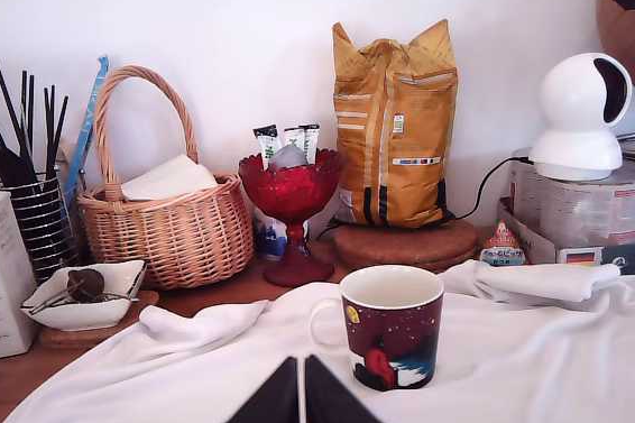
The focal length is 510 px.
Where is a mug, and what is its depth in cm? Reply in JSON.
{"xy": [394, 328], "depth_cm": 38.4}
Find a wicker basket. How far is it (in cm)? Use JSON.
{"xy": [166, 226], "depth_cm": 58.2}
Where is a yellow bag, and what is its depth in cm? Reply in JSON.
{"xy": [394, 125], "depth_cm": 62.0}
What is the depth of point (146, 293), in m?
0.595
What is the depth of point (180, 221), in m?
0.584
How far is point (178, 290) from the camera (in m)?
0.642
